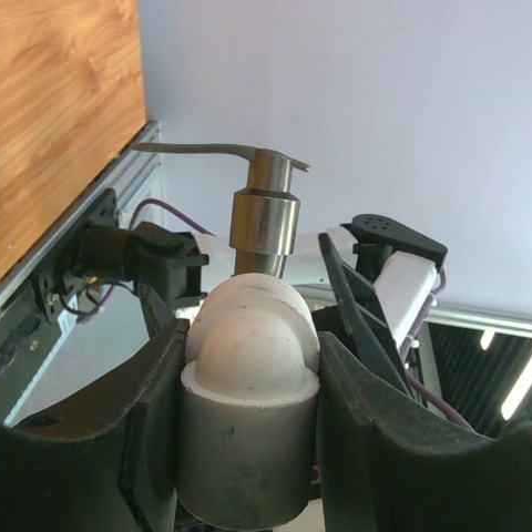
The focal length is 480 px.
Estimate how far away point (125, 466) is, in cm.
7.0
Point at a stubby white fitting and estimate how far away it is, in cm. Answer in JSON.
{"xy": [247, 376], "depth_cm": 10.8}
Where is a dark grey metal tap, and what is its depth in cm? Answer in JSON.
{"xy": [264, 221], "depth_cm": 14.2}
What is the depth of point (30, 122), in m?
0.433
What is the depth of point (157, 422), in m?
0.091
